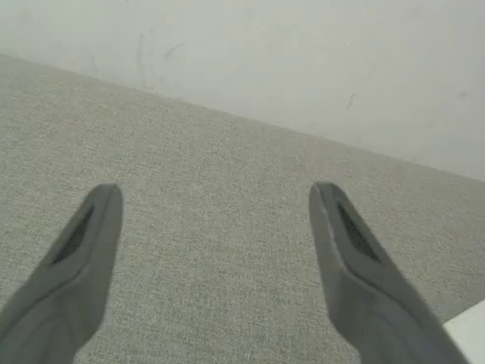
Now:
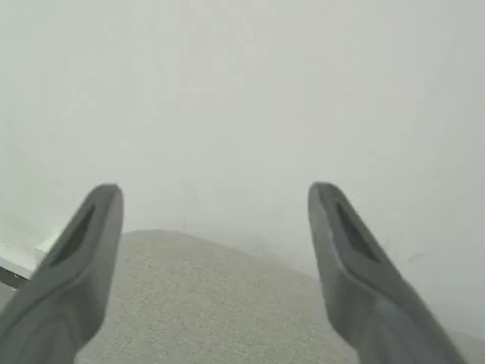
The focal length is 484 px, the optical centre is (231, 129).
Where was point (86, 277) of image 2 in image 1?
on the gripper
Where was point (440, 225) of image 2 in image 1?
[187, 22]
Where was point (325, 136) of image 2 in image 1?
out of view
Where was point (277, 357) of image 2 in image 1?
out of view
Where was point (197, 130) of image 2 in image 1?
out of view
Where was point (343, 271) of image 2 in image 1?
on the gripper
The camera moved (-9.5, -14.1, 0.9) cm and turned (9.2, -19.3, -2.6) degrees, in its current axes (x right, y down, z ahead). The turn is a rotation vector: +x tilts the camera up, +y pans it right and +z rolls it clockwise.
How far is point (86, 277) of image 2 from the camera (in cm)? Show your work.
In image 1: it moves with the camera, so can't triangulate
Depth by eye: about 8.0 cm
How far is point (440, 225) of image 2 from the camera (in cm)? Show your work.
In image 1: (187, 22)
Lens distortion: small
Without the rotation = (187, 22) rotated by (-9.2, 19.3, 2.6) degrees = (355, 102)
Shift in y = 102 - 225 = -123 px
Pixels from centre = 102 - 129 = -27 px
Depth = (focal length * move down - pixels from centre * move ahead) / shift = (484 * (-14.1) - (-27) * 0.9) / (-123) = (-6824.4 - (-24.3)) / (-123) = -6800.1 / (-123) = 55.3 cm
